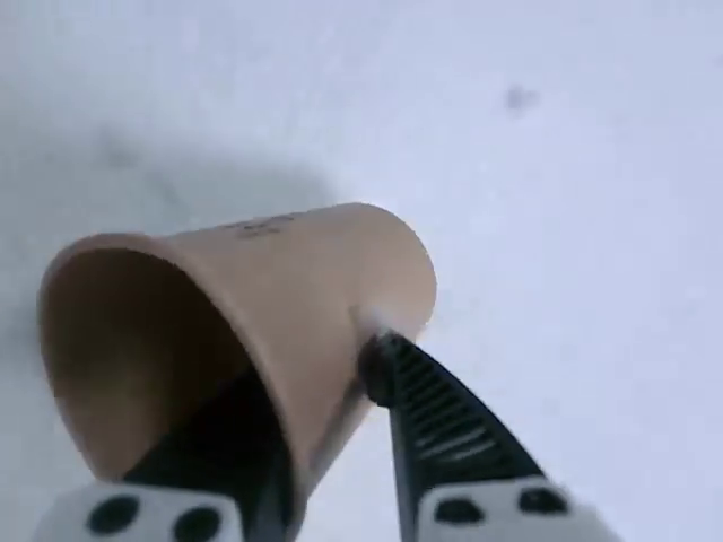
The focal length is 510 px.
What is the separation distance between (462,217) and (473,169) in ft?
0.060

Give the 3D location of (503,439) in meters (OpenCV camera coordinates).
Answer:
(0.024, 0.030, 0.092)

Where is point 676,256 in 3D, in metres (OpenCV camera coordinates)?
(0.135, -0.006, 0.228)

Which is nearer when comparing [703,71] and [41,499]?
[41,499]

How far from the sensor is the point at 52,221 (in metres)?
0.145

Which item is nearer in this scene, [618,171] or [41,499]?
[41,499]

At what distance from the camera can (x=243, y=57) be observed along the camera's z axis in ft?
0.520

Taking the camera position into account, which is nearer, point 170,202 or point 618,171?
point 170,202

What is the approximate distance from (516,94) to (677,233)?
0.101 metres

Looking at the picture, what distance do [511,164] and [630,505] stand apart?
164 millimetres

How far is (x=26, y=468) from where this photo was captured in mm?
148

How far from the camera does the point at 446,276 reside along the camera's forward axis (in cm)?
19.1

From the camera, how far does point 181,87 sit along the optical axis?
15.3 centimetres

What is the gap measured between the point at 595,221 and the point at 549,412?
81 millimetres

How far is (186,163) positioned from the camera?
0.511ft

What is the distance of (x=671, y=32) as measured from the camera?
0.218 m

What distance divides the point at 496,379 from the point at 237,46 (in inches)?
5.96

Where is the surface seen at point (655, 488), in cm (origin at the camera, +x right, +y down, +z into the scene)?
(13.1, 10.0, 23.6)

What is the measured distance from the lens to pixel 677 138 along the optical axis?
22.3cm

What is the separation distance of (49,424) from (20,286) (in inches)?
1.62

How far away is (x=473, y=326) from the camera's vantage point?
0.197 meters
